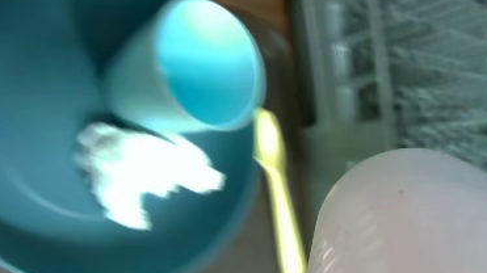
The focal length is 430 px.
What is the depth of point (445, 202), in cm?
9.0
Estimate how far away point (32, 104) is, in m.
0.253
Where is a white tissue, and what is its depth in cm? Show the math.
Location: (137, 164)
Edges: (93, 192), (185, 139)
Size in the image = √((185 - 93)² + (192 - 139)²) = 106 px
Actual size ≈ 6.5 cm
Distance = focal length · actual size / size in the image = 430 · 6.5 / 106 = 26.4 cm
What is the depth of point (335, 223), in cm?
10.7
